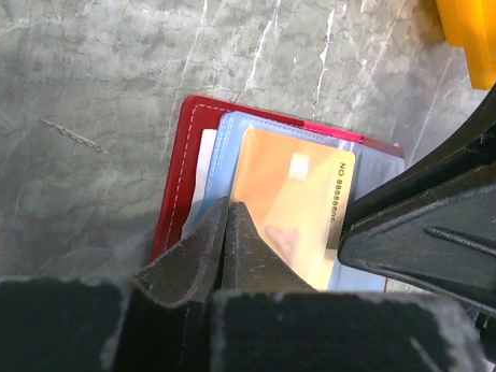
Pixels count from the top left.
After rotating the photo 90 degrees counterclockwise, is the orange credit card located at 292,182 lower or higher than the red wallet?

higher

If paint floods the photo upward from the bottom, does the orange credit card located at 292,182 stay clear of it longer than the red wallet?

no

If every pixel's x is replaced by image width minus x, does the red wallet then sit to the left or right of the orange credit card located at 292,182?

right

